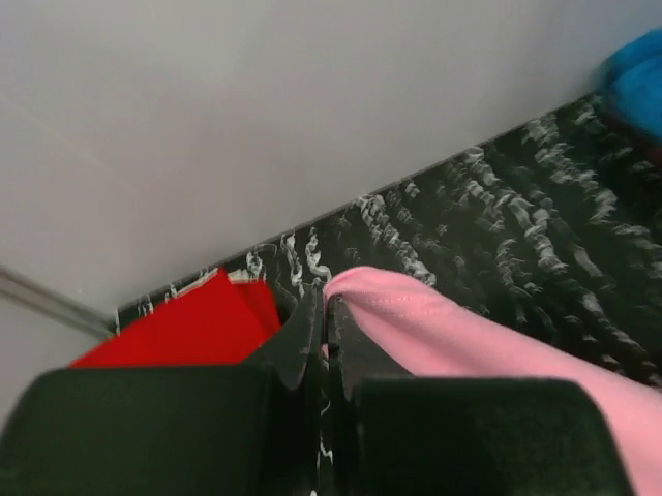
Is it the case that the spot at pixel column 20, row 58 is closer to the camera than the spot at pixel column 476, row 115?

Yes

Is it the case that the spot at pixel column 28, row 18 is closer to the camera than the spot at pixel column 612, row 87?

Yes

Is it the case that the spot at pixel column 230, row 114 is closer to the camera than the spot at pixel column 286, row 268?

Yes

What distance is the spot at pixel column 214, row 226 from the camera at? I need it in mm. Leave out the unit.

661

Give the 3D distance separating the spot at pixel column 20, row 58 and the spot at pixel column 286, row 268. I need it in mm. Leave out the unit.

444

